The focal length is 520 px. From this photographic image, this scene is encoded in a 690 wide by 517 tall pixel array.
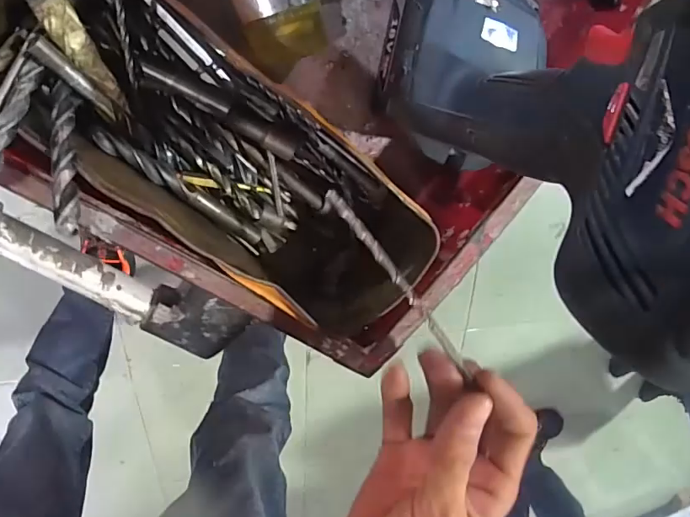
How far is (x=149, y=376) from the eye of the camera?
42.47 inches

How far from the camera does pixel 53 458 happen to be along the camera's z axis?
479 mm

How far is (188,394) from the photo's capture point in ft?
3.63

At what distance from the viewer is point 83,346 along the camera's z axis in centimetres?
66.2

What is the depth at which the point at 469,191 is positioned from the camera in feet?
1.03

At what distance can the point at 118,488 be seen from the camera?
110.0 cm

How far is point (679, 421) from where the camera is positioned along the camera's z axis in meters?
1.67

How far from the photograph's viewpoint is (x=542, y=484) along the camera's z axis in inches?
52.25

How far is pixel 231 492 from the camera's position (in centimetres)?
51.4

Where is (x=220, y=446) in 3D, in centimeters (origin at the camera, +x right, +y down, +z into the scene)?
(-14.3, 22.0, 56.8)
